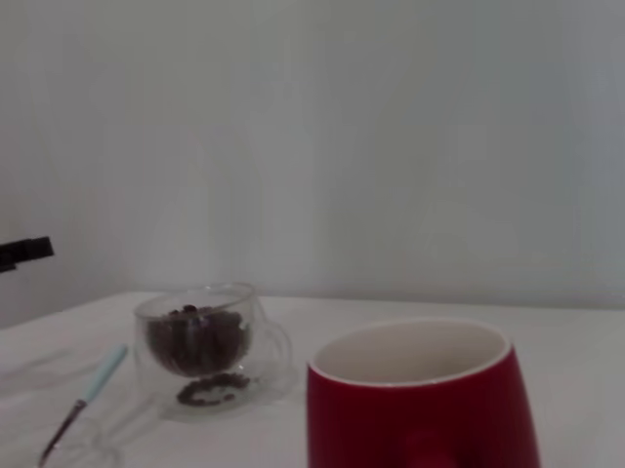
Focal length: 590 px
Prompt: Can you tell how far the surface at (212,268) is from the camera? Report lengths in cm. Roughly is fine. Write numbers in words.
Response: seventy-eight centimetres

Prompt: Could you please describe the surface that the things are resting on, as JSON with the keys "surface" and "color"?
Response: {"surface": "flat tabletop", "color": "white"}

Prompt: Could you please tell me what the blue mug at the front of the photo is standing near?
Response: The mug at the front is actually red, and it stands near a clear glass cup with dark contents.

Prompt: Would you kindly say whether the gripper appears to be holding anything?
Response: No object can clearly be seen held by the gripper in this photo.

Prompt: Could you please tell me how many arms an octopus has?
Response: Eight arms

